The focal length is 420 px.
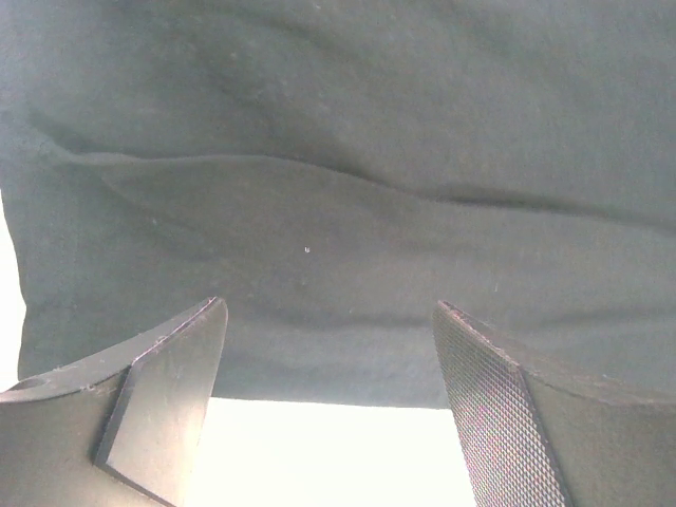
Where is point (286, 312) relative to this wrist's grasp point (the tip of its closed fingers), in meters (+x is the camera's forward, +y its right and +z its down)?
(0.074, -0.022, 0.011)

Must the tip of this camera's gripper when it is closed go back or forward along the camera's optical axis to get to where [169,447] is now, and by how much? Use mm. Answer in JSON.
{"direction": "back", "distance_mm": 50}

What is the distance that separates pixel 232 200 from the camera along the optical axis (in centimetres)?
20.1

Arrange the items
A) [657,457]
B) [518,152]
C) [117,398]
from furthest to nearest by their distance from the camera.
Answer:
[518,152] > [117,398] > [657,457]

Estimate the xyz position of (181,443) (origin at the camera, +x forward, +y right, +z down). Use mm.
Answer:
(107, -39, 49)

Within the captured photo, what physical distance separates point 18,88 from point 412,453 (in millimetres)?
288

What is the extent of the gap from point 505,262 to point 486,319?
0.114 feet

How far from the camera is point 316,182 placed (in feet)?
0.663

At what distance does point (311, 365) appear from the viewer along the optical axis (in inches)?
9.31

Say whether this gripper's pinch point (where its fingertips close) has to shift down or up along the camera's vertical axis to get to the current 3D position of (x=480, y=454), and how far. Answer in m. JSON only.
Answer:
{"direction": "down", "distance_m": 0.031}

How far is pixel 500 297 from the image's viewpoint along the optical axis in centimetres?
23.1

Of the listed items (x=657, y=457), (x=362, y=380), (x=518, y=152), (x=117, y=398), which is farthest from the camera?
(x=362, y=380)

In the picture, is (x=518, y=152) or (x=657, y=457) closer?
(x=657, y=457)

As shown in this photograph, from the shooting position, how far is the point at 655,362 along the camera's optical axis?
9.99 inches

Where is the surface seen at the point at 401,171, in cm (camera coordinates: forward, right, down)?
(20.3, 3.5, -4.2)

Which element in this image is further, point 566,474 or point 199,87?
point 199,87

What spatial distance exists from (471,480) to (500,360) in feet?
0.131

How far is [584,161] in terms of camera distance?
20.9 cm

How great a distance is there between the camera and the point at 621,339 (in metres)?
0.247

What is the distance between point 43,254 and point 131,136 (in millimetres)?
76

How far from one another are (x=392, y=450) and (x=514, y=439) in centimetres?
20.0

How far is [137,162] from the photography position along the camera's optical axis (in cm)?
19.2

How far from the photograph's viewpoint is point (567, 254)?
8.88 inches

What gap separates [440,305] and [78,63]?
181mm

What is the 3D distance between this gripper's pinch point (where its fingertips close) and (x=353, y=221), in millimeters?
72

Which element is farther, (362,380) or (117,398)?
(362,380)

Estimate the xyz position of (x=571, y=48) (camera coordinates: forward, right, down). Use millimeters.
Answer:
(190, 113, -97)
